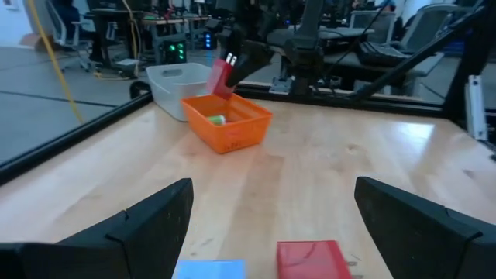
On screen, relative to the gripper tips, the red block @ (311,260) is lower.
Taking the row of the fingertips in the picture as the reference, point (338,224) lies below it.
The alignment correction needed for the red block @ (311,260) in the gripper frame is 4.1 centimeters right and 11.0 centimeters down.
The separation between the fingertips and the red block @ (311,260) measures 13.5 centimeters.
